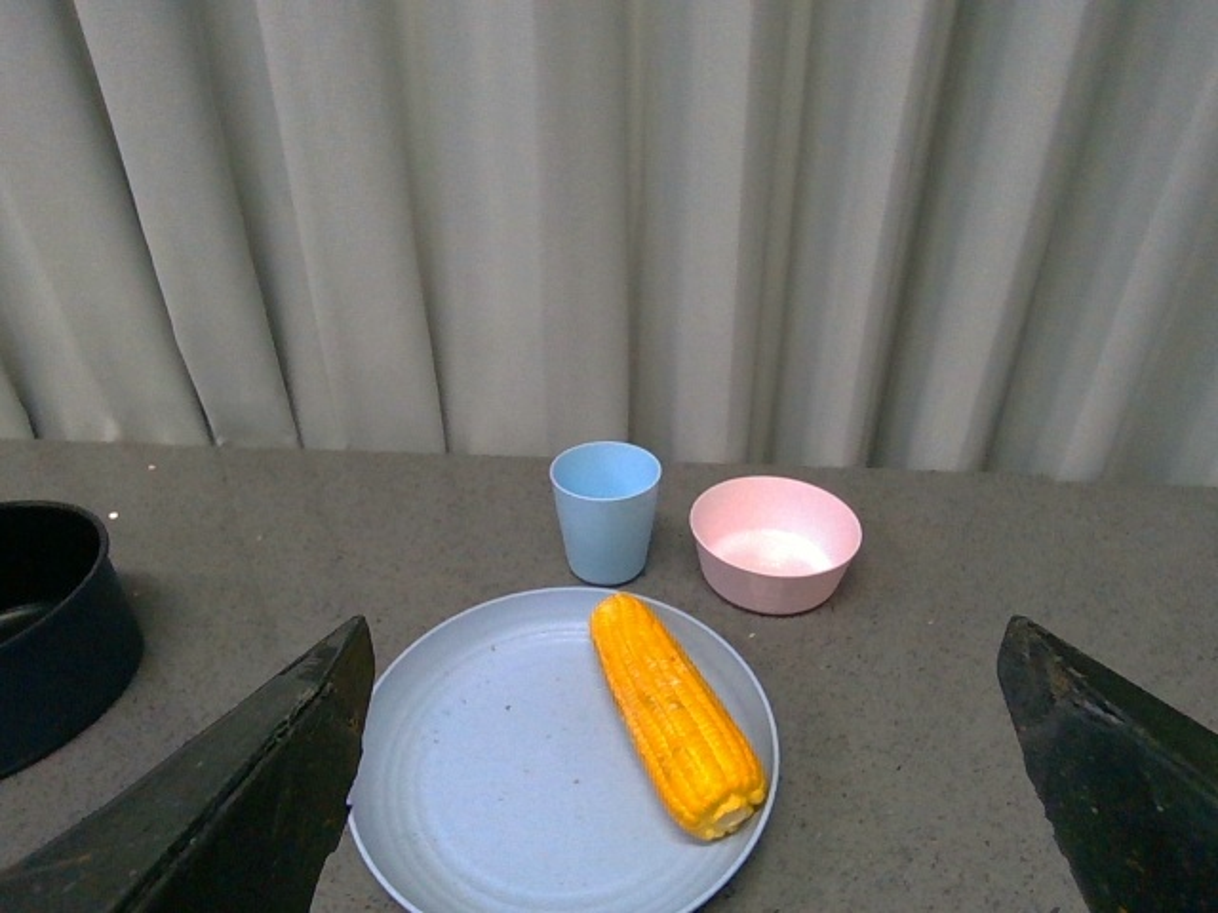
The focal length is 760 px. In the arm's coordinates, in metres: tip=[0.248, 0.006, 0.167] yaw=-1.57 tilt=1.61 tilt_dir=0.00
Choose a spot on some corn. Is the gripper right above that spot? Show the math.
Corn: at (676, 714)
Where the gripper would land: below the picture
Gap right in the picture ≈ 0.018 m
Gap up in the picture ≈ 0.204 m
Picture right, in the arm's axes = (cos(yaw), sin(yaw)) = (cos(-1.57), sin(-1.57)) = (0.001, -1.000)
Picture up, in the arm's axes = (-sin(yaw), cos(yaw)) = (1.000, 0.001)
Move = gap right · picture right + gap up · picture up = 0.018 · (0.001, -1.000) + 0.204 · (1.000, 0.001) = (0.204, -0.018) m
Goal = tip + move = (0.248, 0.006) + (0.204, -0.018) = (0.452, -0.012) m
Distance to move = √(0.204² + (-0.018)²) = 0.205 m
Lined up (within 0.02 m)? 0.205 ≥ 0.02, so no
